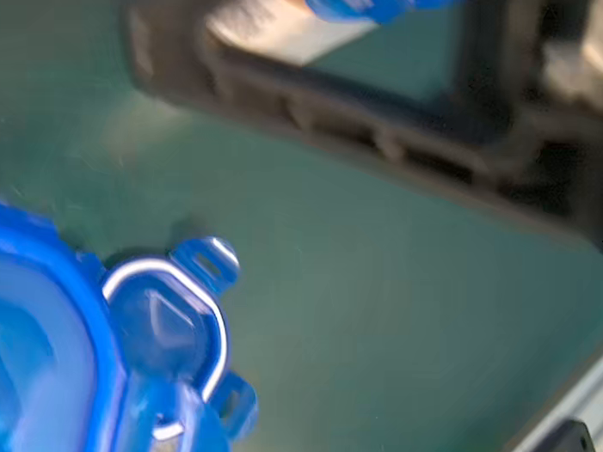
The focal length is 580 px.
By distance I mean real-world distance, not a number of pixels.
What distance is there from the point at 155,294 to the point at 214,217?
52 mm

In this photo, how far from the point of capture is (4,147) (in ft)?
0.780

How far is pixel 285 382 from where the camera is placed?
32.6cm

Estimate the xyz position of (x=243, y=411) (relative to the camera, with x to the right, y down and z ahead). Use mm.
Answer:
(-32, 90, 296)

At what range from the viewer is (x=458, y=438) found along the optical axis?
0.409 m

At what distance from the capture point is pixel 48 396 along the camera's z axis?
0.105m

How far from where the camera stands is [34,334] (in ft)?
0.344

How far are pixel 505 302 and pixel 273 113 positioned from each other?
0.381 m

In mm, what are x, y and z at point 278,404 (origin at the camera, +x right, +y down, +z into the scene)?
(-16, 93, 322)

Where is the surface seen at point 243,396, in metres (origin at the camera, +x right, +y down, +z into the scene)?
(-0.032, 0.084, 0.299)

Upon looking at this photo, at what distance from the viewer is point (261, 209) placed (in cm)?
32.3

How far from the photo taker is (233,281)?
1.011 feet

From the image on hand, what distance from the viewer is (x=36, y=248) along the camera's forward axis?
0.350 ft

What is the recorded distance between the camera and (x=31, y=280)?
10.6cm

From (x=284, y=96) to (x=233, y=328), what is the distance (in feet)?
0.735

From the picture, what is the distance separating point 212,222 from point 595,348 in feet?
1.126
